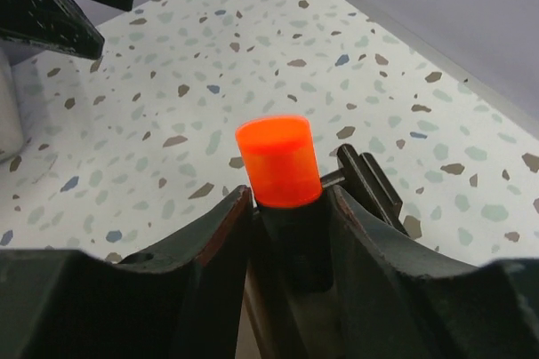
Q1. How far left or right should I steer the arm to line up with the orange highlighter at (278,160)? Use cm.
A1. 0.3 cm to the left

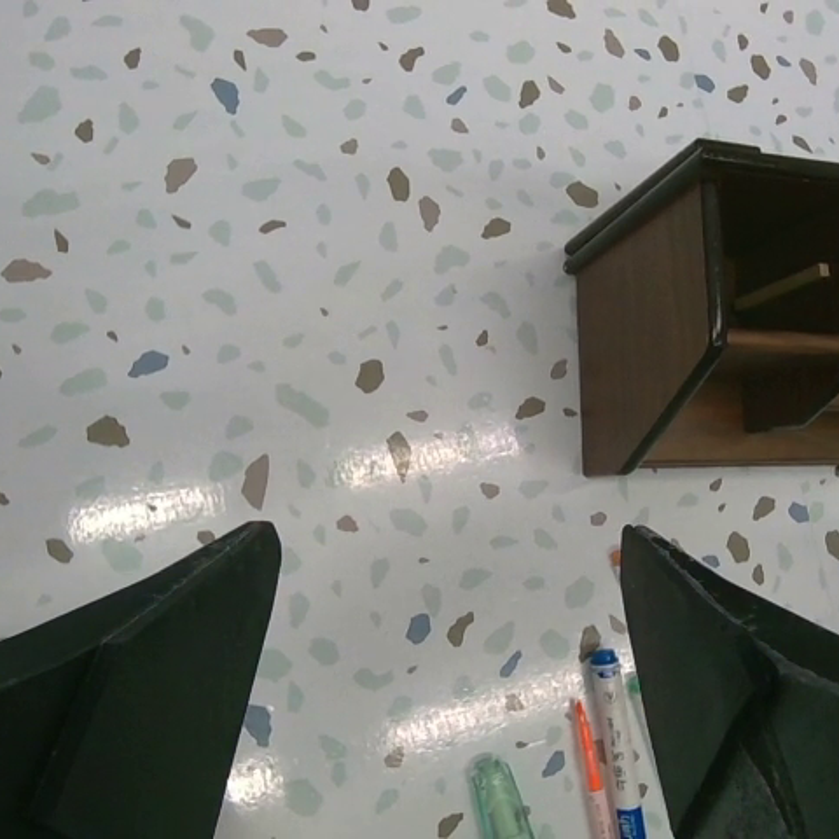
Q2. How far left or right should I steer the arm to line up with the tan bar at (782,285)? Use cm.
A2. 15.5 cm to the right

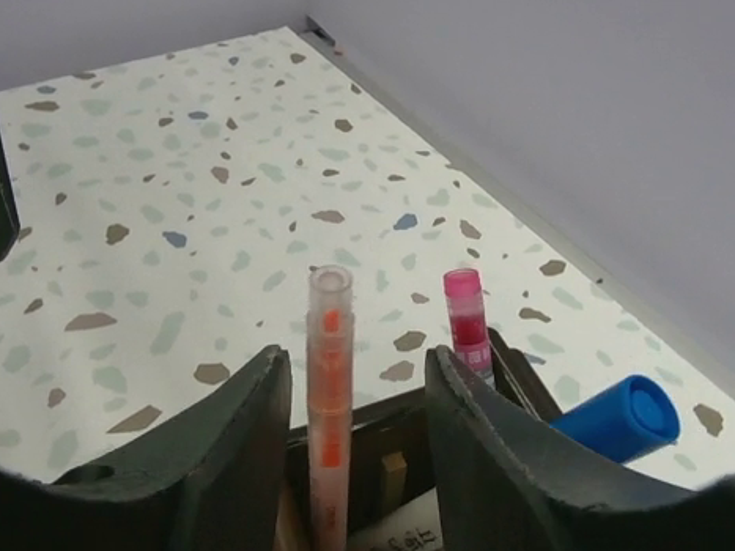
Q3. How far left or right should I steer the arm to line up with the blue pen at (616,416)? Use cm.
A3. 5.3 cm to the right

